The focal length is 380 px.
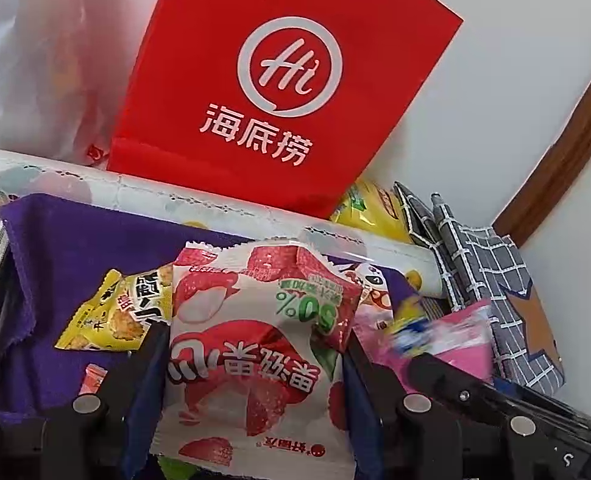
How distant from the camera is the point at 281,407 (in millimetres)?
93

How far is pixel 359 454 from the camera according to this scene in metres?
0.082

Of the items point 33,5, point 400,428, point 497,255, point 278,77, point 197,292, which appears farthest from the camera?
point 497,255

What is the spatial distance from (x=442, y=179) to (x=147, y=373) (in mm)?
565

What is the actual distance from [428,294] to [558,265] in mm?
368

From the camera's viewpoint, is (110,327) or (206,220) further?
(206,220)

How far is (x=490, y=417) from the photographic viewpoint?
0.446 ft

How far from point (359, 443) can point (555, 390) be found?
50.1 centimetres

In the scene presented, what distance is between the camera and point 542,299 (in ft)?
1.935

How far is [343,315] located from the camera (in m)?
0.105

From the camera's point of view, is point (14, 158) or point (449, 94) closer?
point (14, 158)

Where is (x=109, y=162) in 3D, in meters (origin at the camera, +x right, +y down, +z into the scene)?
(-0.155, -0.065, 0.283)

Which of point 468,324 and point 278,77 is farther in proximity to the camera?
point 278,77

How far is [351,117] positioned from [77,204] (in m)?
0.229

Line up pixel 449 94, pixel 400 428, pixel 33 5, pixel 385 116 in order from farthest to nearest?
pixel 449 94, pixel 385 116, pixel 33 5, pixel 400 428

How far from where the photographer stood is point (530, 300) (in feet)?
1.660

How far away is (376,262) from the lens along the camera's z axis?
35.9 centimetres

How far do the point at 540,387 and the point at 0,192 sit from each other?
1.910 ft

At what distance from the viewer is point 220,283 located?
4.17 inches

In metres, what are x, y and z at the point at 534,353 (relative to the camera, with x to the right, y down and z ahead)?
(0.340, 0.156, 0.430)

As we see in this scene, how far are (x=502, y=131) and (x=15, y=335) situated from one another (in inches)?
25.60

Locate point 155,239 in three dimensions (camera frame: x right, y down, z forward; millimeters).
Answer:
(-94, 0, 240)

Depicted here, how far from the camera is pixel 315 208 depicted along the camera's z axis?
0.368 meters
